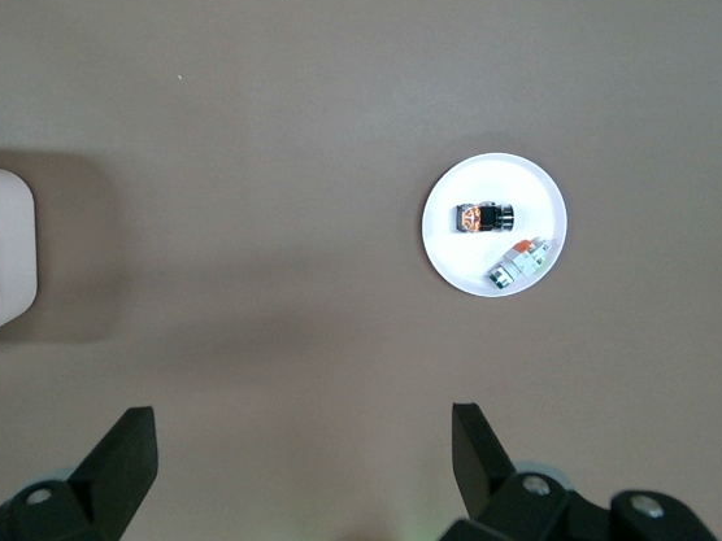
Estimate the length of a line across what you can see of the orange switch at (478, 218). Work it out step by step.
Physical size ≈ 7.2 cm
Edge pixels: (456, 218), (513, 218)
Size in pixels = 513 - 456 = 57 px
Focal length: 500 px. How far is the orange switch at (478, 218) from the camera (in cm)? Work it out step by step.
Distance from the camera = focal length × physical size / size in pixels = 500 × 7.2 / 57 = 63.2 cm
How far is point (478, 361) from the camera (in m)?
0.679
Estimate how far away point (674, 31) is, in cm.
62.8
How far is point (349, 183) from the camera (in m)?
0.653
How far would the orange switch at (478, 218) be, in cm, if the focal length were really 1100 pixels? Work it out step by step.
Distance from the camera = focal length × physical size / size in pixels = 1100 × 7.2 / 57 = 138.9 cm
